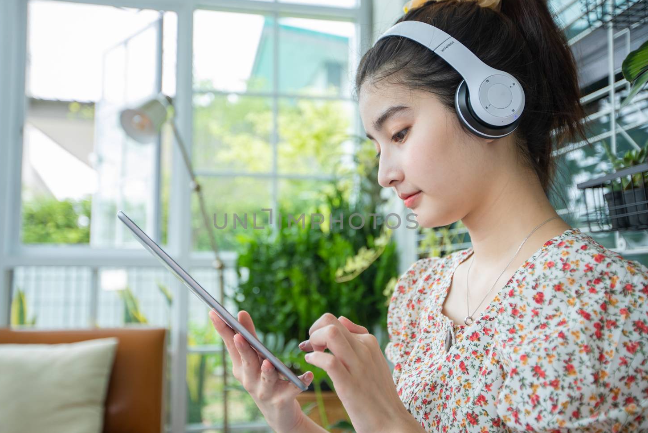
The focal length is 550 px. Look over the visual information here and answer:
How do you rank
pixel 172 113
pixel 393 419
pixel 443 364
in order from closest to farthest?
1. pixel 393 419
2. pixel 443 364
3. pixel 172 113

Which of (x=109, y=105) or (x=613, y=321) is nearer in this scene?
(x=613, y=321)

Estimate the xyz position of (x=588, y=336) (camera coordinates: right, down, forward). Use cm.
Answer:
(31, 14, 64)

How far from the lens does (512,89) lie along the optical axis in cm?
78

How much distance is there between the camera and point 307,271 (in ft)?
8.12

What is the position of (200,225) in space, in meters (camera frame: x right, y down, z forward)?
(-0.64, 0.05, 2.84)

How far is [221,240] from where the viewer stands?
2.90 metres

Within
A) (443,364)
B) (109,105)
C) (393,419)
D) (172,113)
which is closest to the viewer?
(393,419)

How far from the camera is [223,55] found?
2935 mm

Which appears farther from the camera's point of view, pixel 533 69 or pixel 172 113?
pixel 172 113

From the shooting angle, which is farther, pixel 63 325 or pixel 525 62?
pixel 63 325

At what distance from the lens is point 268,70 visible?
299 centimetres

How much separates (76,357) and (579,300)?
2142 mm

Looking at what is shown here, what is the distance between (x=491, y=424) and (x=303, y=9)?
2696 mm

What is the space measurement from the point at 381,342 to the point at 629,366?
2049 millimetres

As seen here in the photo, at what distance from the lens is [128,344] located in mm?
2416

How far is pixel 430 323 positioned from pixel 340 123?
2.23 meters

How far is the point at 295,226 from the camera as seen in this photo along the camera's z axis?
262cm

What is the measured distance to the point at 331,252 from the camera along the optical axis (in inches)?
95.4

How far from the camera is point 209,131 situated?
2.89 meters

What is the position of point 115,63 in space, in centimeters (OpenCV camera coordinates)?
(-111, -81, 291)

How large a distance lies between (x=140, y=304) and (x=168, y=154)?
2.63ft

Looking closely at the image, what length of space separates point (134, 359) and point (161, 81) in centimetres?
144
